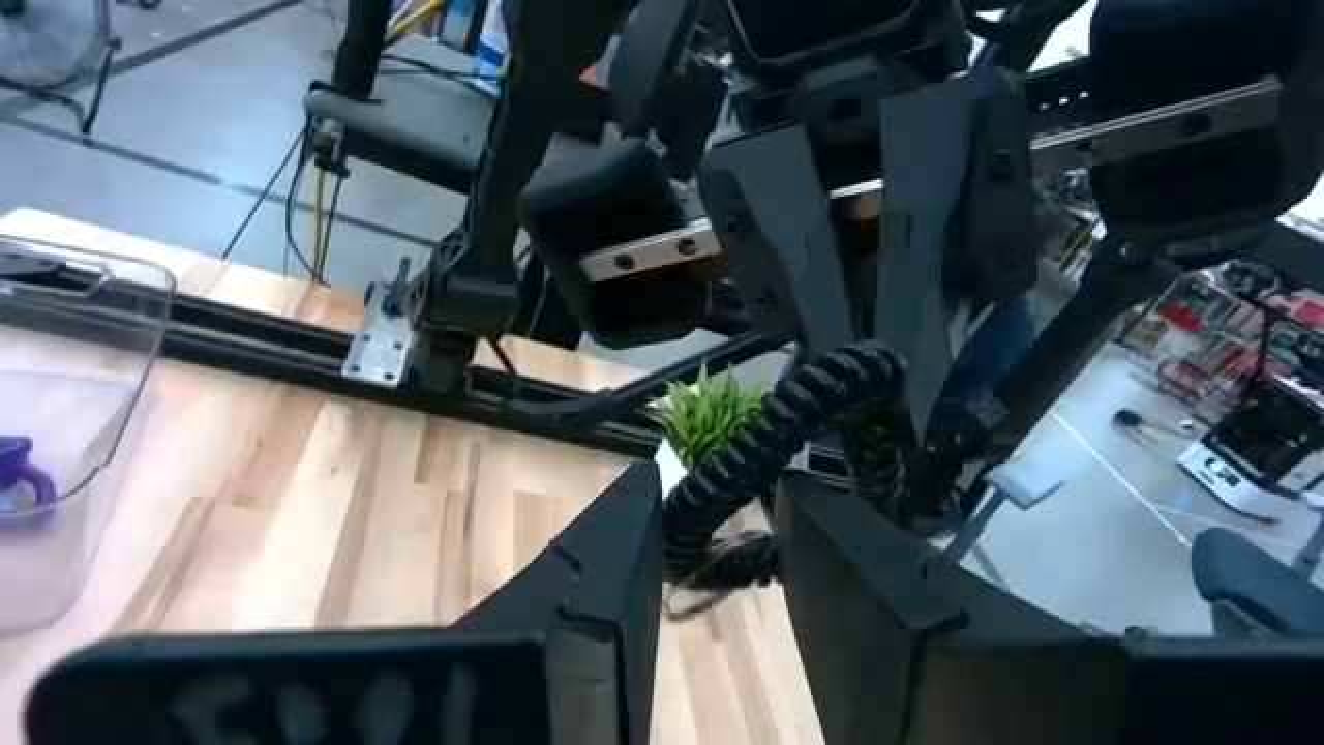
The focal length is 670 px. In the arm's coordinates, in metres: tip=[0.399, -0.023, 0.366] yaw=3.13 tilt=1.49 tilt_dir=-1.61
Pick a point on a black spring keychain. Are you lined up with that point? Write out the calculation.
Black spring keychain: at (797, 423)
Where the gripper would land if lowered straight down: (729, 495)
Error right in the image ≈ 0.005 m
Error up in the image ≈ 0.001 m
Image right, in the arm's axes = (cos(yaw), sin(yaw)) = (cos(3.13), sin(3.13)) = (-1.000, 0.012)
Image up, in the arm's axes = (-sin(yaw), cos(yaw)) = (-0.012, -1.000)
Move = error right × image right + error up × image up = 0.005 × (-1.000, 0.012) + 0.001 × (-0.012, -1.000) = (-0.005, -0.001) m
Goal = tip + move = (0.399, -0.023) + (-0.005, -0.001) = (0.394, -0.024) m
Distance to move = √((-0.005)² + (-0.001)²) = 0.005 m
Lined up (within 0.02 m)? 0.005 < 0.02, so yes
